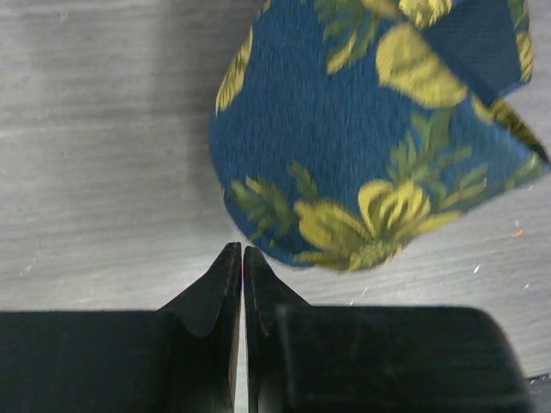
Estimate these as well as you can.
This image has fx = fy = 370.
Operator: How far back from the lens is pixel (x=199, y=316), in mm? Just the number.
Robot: 76
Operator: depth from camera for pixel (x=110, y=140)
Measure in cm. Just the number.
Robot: 12.8
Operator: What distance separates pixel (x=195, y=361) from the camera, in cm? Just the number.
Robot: 4.6
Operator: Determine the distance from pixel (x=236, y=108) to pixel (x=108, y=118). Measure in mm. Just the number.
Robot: 55
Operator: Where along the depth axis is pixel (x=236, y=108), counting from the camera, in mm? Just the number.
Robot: 97
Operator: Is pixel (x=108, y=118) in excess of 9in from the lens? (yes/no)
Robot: no
